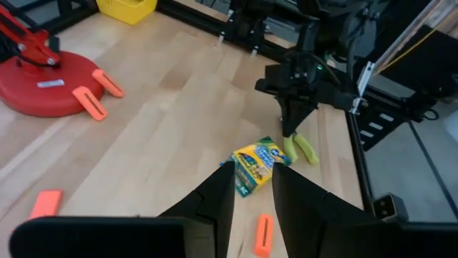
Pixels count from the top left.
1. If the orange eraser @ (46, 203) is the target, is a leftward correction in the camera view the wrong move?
No.
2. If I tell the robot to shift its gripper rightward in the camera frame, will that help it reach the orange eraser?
No.
